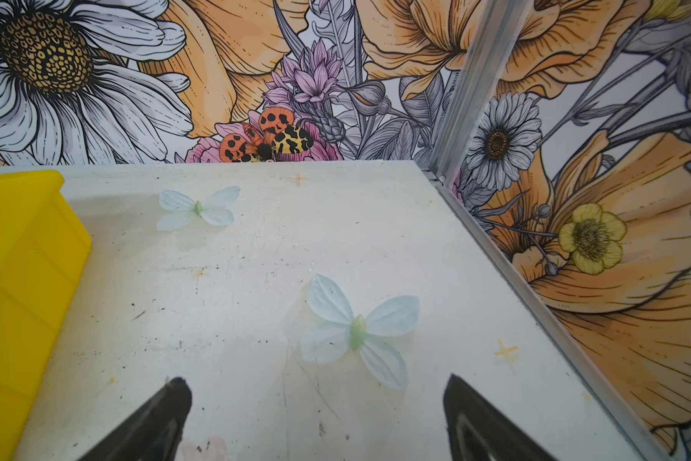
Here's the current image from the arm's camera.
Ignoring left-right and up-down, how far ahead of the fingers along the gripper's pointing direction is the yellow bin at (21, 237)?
103 millimeters

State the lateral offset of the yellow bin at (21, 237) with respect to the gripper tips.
left: 204 millimeters

